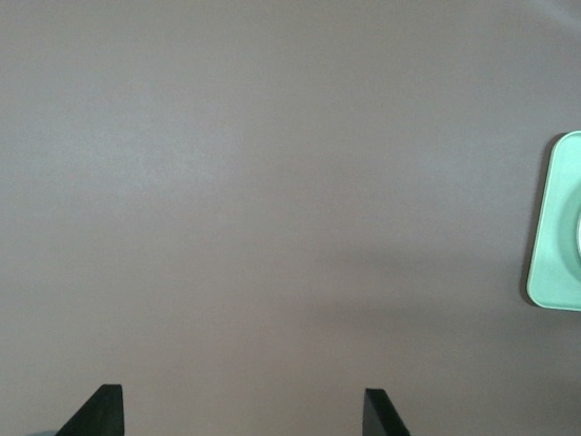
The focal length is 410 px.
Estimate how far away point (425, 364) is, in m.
0.64
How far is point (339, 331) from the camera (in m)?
0.64
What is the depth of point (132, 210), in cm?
61.4
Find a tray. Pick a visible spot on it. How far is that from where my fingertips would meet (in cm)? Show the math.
Where the fingertips would meet: pixel (243, 411), depth ≈ 16.4 cm
Tray: pixel (563, 225), depth ≈ 61.1 cm
Forward = object depth - fingertip depth = 61.1 - 16.4 = 44.7 cm
Right of the fingertips ≈ 45.5 cm
Down from the fingertips ≈ -11.0 cm
Straight-line distance = √(forward² + right² + down²) = √(44.7² + 45.5² + (-11.0)²) = 64.7 cm
